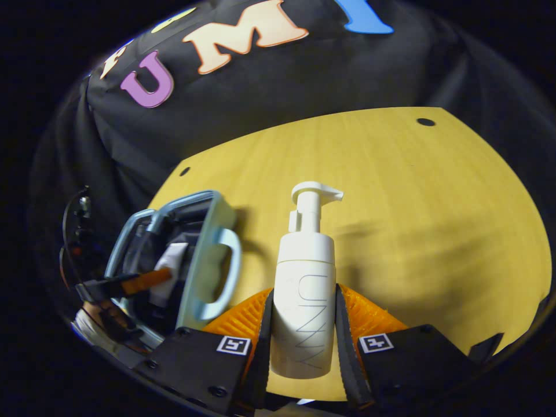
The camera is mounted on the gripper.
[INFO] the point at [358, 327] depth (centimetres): 7
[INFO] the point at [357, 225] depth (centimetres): 25
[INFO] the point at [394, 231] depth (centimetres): 22
